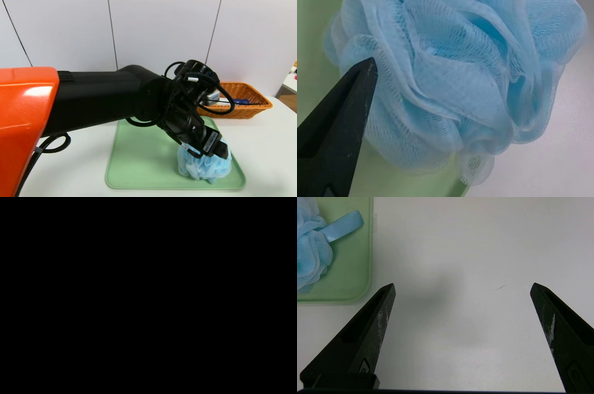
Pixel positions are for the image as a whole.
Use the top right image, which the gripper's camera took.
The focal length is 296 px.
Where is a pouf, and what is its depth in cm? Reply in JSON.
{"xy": [457, 48], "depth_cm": 12.2}
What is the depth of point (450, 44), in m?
0.12
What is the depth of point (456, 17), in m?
0.12
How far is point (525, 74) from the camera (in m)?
0.13
